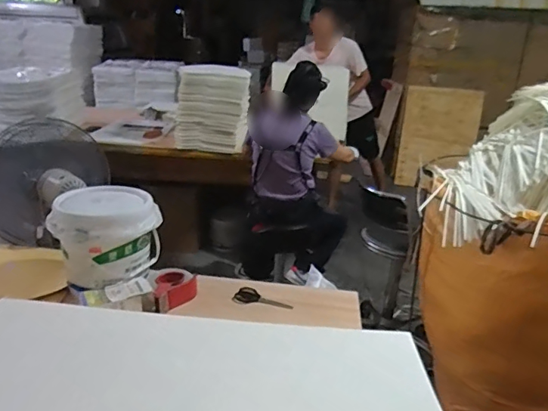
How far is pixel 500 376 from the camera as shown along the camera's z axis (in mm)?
1722

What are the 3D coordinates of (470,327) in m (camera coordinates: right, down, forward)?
(0.711, 0.442, 1.723)

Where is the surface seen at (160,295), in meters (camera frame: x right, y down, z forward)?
(-0.290, 0.229, 1.209)

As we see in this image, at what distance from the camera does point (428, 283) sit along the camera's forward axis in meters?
1.80

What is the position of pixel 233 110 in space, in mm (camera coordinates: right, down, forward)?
(-224, -529, 2647)

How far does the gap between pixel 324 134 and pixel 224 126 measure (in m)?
0.65

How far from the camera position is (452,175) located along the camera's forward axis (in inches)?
70.45

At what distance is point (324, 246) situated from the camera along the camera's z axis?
7.903 ft

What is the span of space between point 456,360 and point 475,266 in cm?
43.3

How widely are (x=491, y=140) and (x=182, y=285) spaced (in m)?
1.26

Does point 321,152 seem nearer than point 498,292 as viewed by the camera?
No

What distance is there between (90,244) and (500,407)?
1.56 m

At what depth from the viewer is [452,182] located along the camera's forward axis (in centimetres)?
174.2

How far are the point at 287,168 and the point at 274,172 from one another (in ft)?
0.24

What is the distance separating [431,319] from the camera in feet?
6.11

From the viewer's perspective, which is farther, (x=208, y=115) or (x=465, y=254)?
(x=208, y=115)

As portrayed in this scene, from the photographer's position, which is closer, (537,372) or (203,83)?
(537,372)

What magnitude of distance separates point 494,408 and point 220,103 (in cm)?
189.6

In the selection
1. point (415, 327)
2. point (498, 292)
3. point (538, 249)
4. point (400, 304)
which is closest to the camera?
point (538, 249)

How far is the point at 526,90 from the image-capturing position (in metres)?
1.83

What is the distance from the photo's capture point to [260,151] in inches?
89.79

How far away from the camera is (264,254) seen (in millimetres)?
2468

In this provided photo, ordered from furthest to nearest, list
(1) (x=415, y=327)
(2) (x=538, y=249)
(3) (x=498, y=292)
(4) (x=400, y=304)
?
(4) (x=400, y=304)
(1) (x=415, y=327)
(3) (x=498, y=292)
(2) (x=538, y=249)
